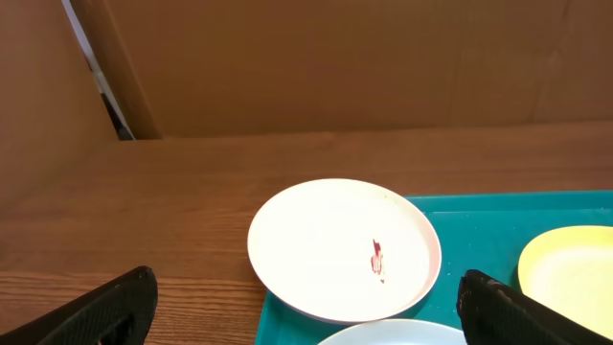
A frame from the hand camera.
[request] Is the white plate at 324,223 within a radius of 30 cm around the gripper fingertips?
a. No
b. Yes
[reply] b
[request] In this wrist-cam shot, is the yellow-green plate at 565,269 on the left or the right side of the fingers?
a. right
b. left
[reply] a
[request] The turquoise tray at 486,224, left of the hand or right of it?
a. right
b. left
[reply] a
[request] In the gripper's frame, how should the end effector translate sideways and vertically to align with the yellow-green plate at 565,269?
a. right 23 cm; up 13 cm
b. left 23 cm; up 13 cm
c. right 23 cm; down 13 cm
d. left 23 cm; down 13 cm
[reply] c
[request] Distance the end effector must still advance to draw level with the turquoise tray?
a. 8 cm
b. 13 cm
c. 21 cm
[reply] c
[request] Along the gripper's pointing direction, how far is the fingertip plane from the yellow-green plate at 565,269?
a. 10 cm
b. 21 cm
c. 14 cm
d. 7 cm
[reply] c
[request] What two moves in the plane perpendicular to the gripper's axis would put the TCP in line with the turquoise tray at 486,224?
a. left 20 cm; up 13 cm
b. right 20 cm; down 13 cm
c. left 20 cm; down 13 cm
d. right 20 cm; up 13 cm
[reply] b
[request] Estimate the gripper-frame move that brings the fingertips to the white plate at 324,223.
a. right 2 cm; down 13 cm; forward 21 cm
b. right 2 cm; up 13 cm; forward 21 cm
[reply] a
